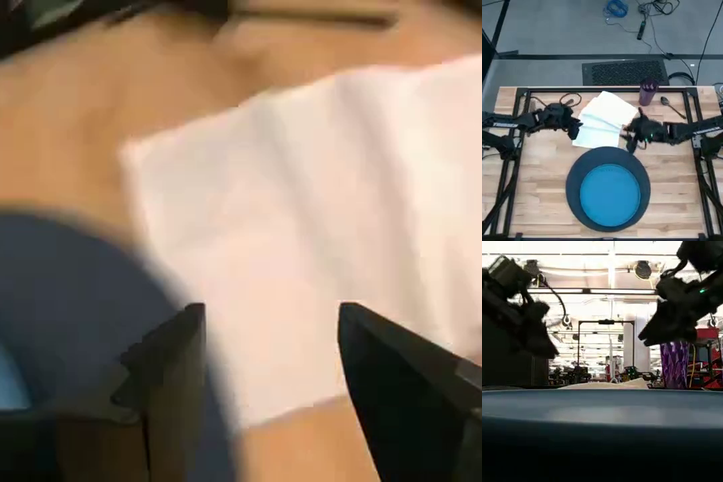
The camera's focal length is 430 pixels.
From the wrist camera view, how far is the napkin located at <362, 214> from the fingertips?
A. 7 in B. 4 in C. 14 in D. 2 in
A
